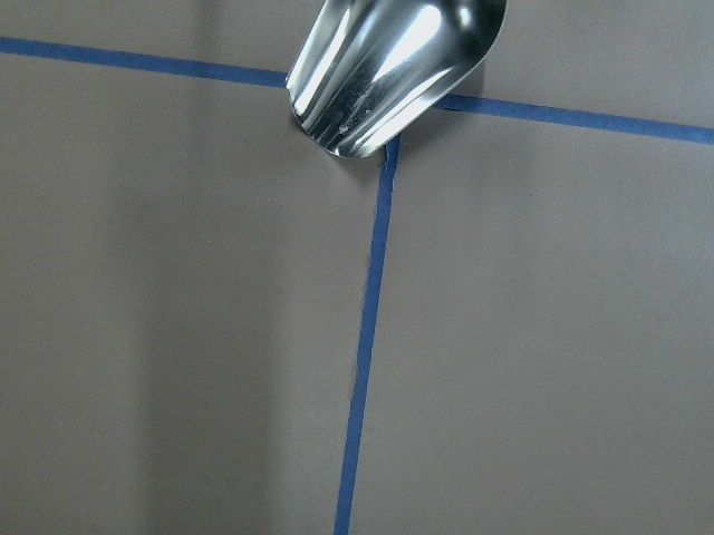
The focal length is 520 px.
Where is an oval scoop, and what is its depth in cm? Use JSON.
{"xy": [377, 60], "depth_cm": 31.2}
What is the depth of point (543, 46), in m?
0.333
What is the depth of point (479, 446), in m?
0.355
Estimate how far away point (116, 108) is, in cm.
33.3
